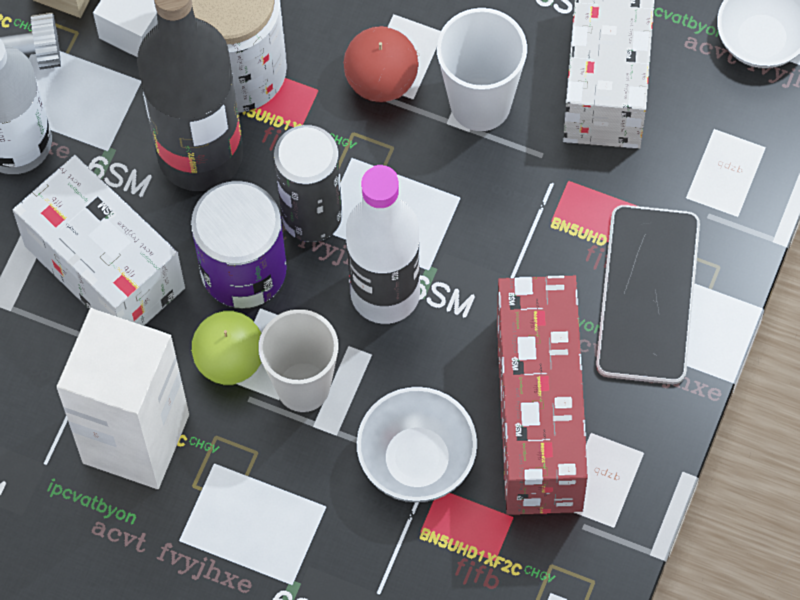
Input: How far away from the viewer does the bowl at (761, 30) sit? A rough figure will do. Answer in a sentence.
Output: The distance from the camera to the bowl at (761, 30) is 2.7 m.
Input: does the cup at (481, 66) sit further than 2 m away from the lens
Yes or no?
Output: yes
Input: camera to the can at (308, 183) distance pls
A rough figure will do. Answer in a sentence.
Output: Seen from the camera, the can at (308, 183) lies at a depth of 2.6 m.
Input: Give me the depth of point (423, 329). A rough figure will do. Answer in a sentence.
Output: From where the picture was taken, point (423, 329) is about 2.6 m away.
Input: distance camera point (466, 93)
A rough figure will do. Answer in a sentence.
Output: The camera is separated from point (466, 93) by 2.6 m.
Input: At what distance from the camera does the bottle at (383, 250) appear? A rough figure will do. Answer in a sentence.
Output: Measured from the camera, the bottle at (383, 250) is 2.5 m away.
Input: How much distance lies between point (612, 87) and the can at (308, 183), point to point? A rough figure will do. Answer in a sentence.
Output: The 3D distance between point (612, 87) and the can at (308, 183) comes to 0.3 m.
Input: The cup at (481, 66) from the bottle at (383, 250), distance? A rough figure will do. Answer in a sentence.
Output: As the crow flies, the cup at (481, 66) to the bottle at (383, 250) is 0.3 m.
